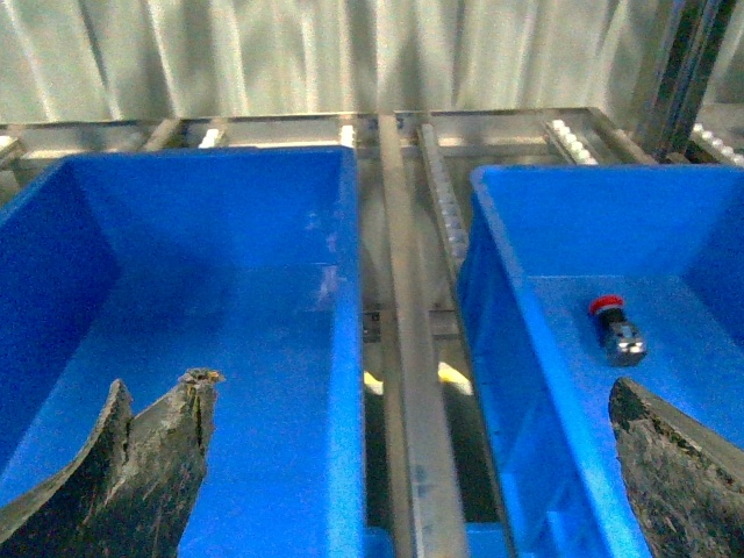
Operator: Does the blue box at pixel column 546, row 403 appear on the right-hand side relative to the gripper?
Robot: Yes.
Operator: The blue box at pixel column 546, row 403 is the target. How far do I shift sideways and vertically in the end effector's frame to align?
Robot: Right: 10.7 cm, down: 15.2 cm.
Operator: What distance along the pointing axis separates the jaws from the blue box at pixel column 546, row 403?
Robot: About 15.0 cm.
